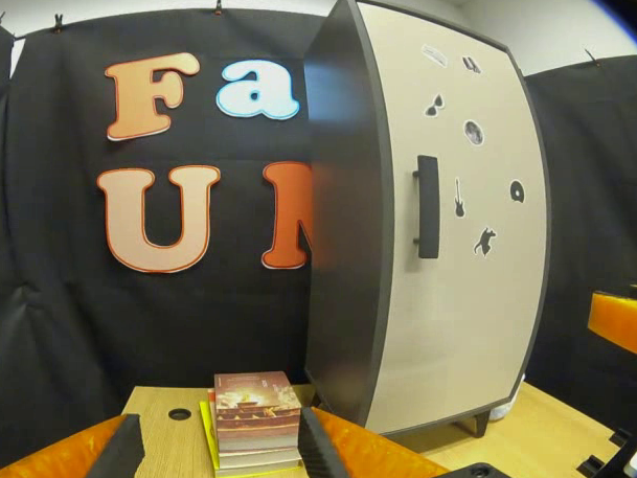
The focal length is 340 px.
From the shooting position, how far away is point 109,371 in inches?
32.81

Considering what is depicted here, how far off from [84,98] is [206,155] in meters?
0.441

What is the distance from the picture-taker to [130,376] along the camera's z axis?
2.729ft

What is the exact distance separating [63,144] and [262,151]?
58.3 cm

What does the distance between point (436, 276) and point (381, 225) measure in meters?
0.127

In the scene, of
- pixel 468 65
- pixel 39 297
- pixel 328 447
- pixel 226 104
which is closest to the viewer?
pixel 328 447

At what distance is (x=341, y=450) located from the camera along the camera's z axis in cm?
10.2

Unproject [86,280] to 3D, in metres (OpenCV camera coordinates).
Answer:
(-0.648, 0.127, 0.787)

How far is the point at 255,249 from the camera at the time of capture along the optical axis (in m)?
0.914

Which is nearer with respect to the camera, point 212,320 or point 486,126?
point 486,126

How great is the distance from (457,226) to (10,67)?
46.33 inches

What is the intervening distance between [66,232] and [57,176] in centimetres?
19.1

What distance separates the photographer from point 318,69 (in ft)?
2.263

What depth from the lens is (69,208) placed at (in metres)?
0.755

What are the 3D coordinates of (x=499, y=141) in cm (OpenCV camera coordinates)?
(34.7, -20.4, 53.4)

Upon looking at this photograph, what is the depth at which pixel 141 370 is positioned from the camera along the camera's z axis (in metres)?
0.837

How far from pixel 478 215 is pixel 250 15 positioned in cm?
104.9

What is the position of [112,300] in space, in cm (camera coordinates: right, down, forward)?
(-57.5, 19.5, 81.3)

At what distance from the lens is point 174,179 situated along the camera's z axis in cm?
84.6

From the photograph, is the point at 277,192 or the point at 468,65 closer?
the point at 468,65

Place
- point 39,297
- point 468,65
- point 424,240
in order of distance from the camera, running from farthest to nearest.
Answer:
point 39,297
point 468,65
point 424,240

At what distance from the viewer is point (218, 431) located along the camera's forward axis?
0.503m

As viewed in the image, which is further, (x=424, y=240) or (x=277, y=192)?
(x=277, y=192)
